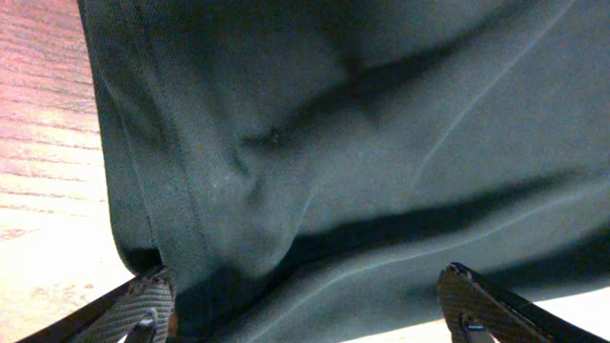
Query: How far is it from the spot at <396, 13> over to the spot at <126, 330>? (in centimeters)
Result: I get 14.8 cm.
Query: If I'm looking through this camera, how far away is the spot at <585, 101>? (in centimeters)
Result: It's 18.4 cm away.
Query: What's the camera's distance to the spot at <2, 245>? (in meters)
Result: Depth: 0.125 m.
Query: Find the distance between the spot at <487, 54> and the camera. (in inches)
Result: Close to 6.0 in.
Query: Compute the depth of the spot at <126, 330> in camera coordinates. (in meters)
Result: That's 0.072 m.
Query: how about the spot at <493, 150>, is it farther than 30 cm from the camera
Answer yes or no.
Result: no
